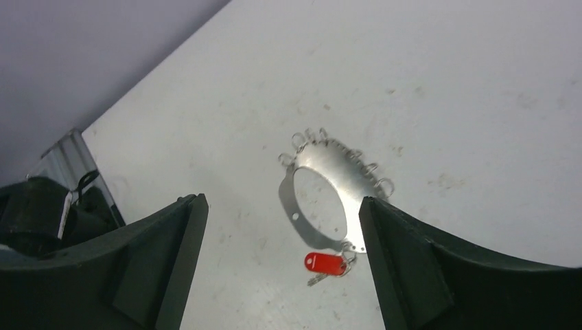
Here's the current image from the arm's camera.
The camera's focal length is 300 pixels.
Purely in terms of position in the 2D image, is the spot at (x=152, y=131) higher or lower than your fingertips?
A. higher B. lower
A.

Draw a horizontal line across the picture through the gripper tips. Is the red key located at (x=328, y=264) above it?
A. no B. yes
A.

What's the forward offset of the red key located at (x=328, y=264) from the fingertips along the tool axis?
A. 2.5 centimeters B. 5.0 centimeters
B.

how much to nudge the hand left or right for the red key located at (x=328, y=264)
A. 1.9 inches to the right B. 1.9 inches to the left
A.

